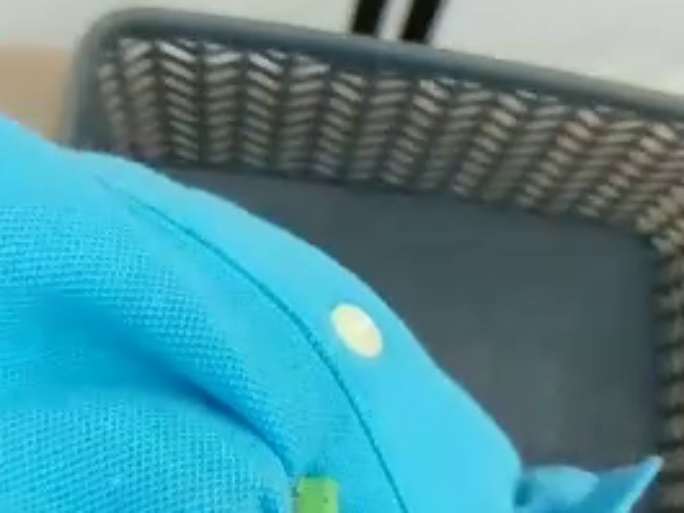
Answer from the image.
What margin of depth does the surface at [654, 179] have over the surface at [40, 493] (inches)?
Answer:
12.5in
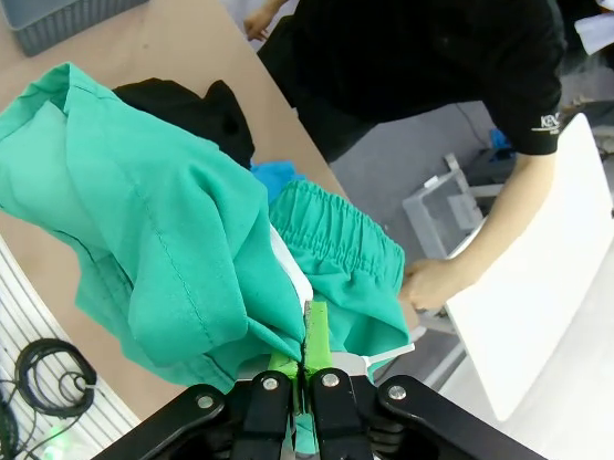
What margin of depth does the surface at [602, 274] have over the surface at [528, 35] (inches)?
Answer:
58.7in
